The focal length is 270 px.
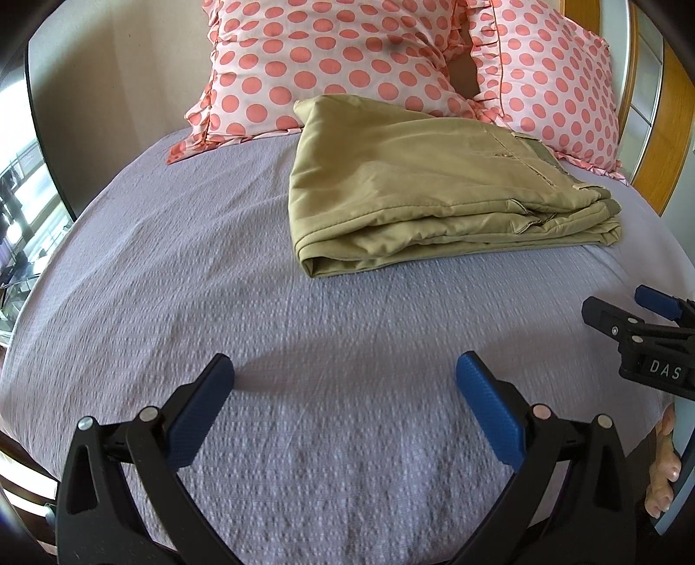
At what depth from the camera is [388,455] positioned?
8.9 cm

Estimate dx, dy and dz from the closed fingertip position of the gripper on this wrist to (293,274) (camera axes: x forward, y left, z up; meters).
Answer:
(0.017, 0.030, 0.041)

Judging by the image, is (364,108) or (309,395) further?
(364,108)

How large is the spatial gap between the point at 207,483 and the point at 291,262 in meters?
0.125

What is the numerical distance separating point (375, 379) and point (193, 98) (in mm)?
614

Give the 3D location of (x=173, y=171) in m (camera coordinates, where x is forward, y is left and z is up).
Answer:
(0.256, 0.213, 0.139)

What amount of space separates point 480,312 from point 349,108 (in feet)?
0.796

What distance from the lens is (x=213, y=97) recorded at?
0.273 m

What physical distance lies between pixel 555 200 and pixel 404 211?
5.31 inches

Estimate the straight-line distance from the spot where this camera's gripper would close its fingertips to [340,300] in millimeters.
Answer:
28

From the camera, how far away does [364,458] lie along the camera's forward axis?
0.088 m

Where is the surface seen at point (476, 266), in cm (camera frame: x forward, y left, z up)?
(15.3, -8.1, 1.1)

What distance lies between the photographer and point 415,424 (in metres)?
0.097

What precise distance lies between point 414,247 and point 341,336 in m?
0.066

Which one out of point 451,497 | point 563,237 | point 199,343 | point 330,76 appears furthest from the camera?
point 330,76

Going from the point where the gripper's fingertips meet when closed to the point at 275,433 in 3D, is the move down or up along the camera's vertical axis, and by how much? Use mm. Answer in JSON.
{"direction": "down", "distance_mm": 26}

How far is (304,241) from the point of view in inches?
5.20

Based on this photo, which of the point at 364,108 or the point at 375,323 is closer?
the point at 375,323

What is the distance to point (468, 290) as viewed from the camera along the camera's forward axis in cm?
14.1

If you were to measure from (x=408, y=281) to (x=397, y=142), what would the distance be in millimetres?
164

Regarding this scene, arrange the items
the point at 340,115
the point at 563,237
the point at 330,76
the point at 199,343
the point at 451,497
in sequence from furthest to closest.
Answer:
the point at 330,76 → the point at 340,115 → the point at 563,237 → the point at 199,343 → the point at 451,497

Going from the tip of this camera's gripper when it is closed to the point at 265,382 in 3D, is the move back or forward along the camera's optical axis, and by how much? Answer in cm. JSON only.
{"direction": "back", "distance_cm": 2.2}

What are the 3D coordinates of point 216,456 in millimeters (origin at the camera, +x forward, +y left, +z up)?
(85, 55, -72)

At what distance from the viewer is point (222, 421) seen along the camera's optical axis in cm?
9.5

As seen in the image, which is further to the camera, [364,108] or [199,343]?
[364,108]

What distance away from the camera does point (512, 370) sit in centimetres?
10.9

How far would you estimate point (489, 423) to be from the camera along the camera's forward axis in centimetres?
7.3
